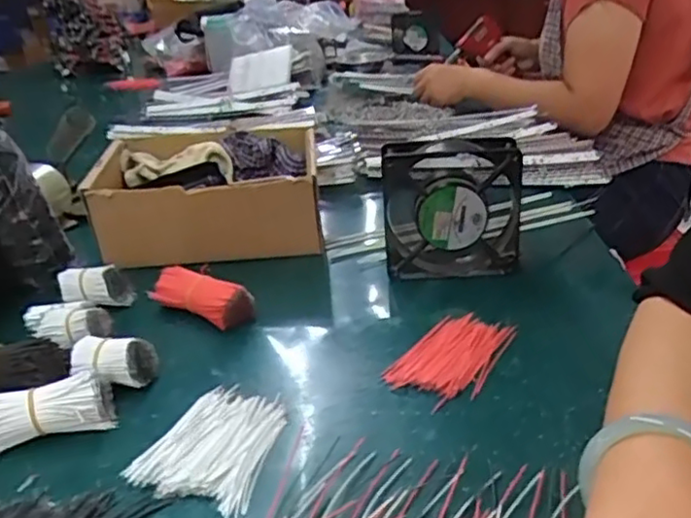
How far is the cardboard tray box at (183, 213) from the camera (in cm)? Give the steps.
Opposite edges: (86, 209), (318, 190)
Real span ~ 24.4 cm
Apparent span = sqrt((318 - 86)**2 + (209 - 190)**2) = 233 px
Focal length ~ 660 px
Distance = focal length * real span / apparent span = 660 * 24.4 / 233 = 69.1 cm
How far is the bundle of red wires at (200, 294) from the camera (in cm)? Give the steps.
Opposite edges: (158, 277), (253, 317)
Real span ~ 8.7 cm
Apparent span = sqrt((253 - 158)**2 + (317 - 277)**2) = 103 px
Distance = focal length * real span / apparent span = 660 * 8.7 / 103 = 55.7 cm
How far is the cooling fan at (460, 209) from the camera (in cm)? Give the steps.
Opposite edges: (451, 138), (451, 278)
Real span ~ 12.4 cm
Apparent span = 278 - 138 = 140 px
Distance = focal length * real span / apparent span = 660 * 12.4 / 140 = 58.5 cm
